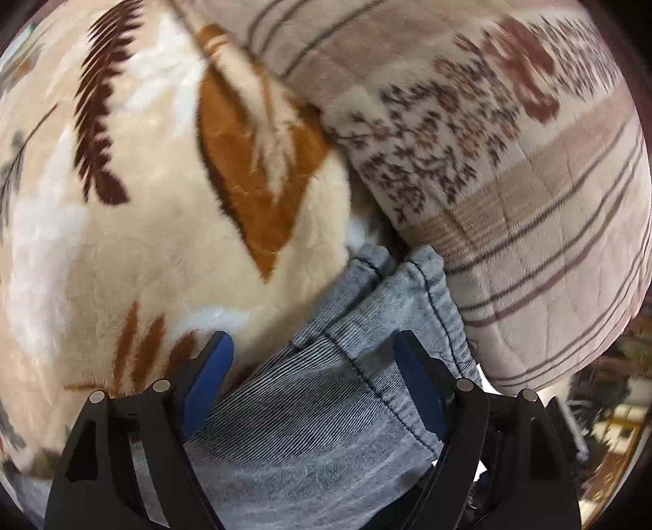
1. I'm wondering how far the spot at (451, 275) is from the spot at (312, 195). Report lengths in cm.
8.0 cm
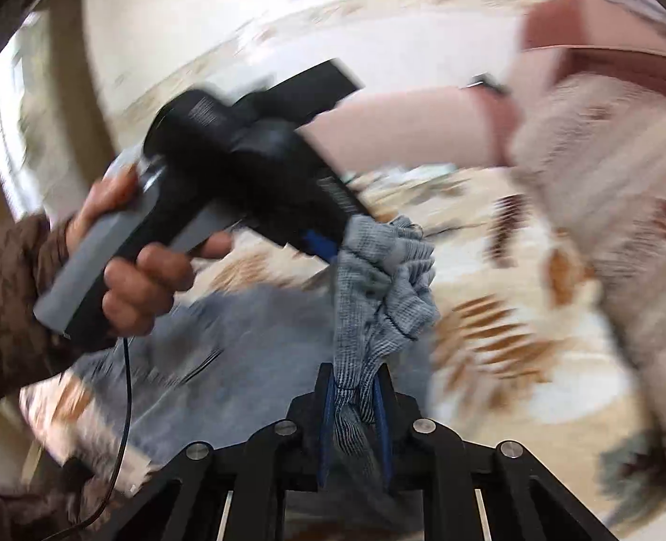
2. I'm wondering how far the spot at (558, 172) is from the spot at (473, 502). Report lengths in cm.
46.9 cm
